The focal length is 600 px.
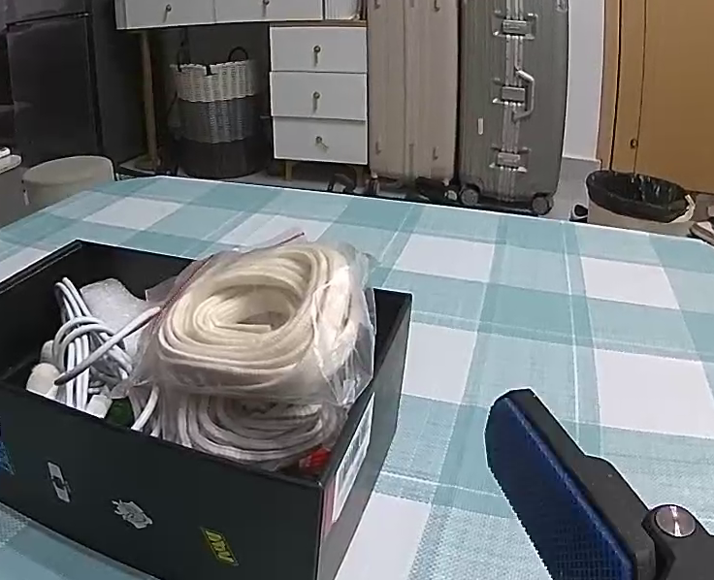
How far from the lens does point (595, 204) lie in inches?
47.00

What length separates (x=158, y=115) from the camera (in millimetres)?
2295

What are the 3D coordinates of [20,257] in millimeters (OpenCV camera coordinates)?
(-273, -23, 432)

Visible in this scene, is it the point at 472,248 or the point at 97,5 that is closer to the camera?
the point at 472,248

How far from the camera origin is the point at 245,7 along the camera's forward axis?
1.84 m

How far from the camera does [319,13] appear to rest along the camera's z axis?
5.958ft

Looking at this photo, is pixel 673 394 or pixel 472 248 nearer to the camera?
pixel 673 394

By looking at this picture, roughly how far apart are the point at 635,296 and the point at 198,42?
7.678 ft

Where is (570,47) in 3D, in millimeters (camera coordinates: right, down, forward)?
(859, -895, 2061)

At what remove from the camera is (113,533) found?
0.614 feet

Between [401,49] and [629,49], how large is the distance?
966 millimetres

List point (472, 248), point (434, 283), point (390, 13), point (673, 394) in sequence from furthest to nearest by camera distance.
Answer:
point (390, 13), point (472, 248), point (434, 283), point (673, 394)

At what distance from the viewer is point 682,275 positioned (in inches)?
17.63

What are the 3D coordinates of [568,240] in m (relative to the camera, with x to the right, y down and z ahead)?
(0.191, -0.040, 0.510)

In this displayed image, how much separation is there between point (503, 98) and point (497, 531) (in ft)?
5.66

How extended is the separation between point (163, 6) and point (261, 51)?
473mm

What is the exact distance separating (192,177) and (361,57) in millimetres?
803

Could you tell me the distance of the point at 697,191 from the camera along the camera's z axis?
2.16m

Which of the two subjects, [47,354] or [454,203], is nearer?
[47,354]

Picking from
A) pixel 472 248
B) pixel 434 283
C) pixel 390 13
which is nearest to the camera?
pixel 434 283

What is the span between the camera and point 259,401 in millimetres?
179

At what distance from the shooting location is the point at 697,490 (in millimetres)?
238

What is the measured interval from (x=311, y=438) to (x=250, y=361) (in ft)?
0.11
